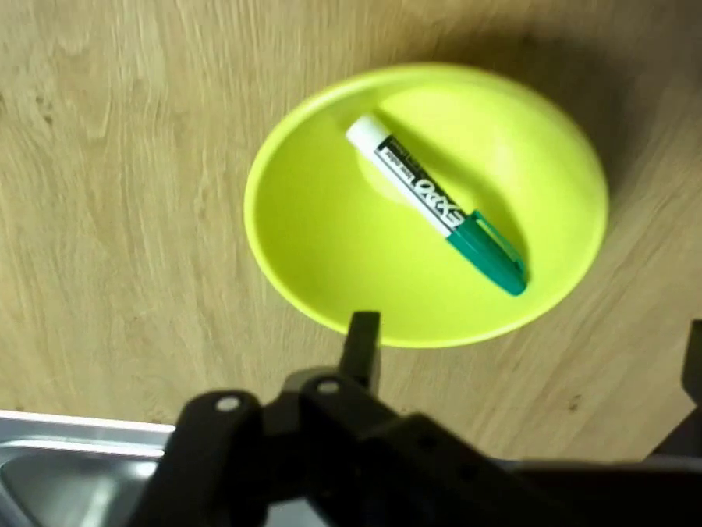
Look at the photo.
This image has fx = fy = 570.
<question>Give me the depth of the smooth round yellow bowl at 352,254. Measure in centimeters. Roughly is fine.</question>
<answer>33 cm.</answer>
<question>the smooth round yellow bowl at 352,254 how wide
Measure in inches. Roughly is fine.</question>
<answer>6 in.</answer>
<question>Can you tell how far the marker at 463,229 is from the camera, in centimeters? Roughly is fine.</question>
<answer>31 cm.</answer>
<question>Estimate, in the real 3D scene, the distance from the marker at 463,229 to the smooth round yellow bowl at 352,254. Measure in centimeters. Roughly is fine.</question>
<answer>7 cm.</answer>
